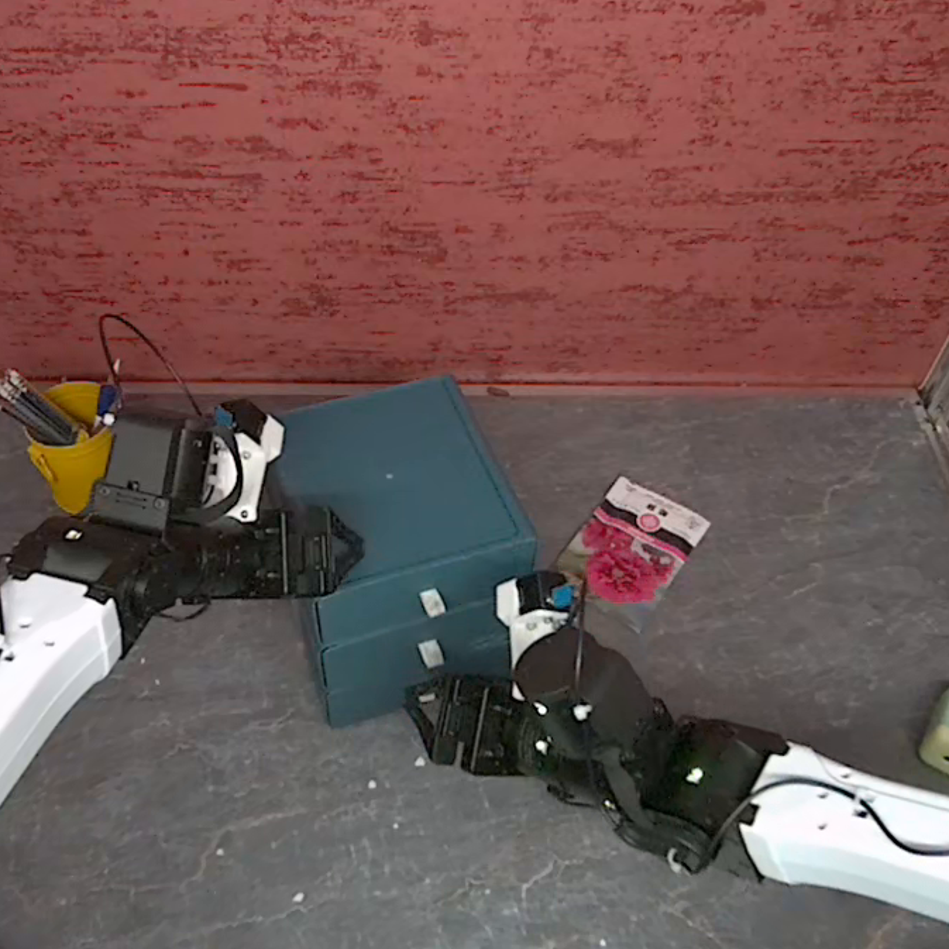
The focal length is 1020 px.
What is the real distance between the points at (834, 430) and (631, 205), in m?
0.376
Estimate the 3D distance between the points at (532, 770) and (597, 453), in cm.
55.0
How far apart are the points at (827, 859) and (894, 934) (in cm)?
39.3
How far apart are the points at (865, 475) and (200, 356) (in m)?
0.791
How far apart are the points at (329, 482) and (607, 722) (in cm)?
35.0
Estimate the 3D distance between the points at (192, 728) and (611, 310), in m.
0.649
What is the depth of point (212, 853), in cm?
88.2
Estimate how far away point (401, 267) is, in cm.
113.3
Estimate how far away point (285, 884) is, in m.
0.868
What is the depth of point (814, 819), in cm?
54.2
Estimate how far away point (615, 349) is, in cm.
122.2
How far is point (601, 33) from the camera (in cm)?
92.5
